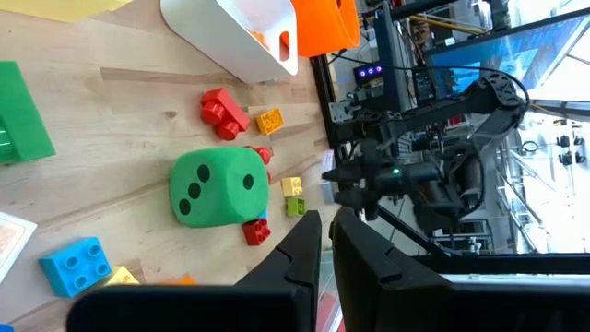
Operator: How far are the tips of the gripper jaws from the green die at [218, 176] in inches?
Robot: 7.7 inches
Operator: need the TCP aimed at the blue tile at [76, 266], camera frame up or down?
Robot: down
Operator: Aligning with the red block at [254, 229]. Lateral correction? Vertical correction in inches?
Robot: 2.8 inches to the left, then 6.4 inches down
Operator: Sideways distance, fingertips to the blue tile at [76, 266] in inches?
Robot: 6.7 inches to the left
Operator: How far back from the lens is the blue tile at [76, 266] in inches?
Robot: 8.4 inches
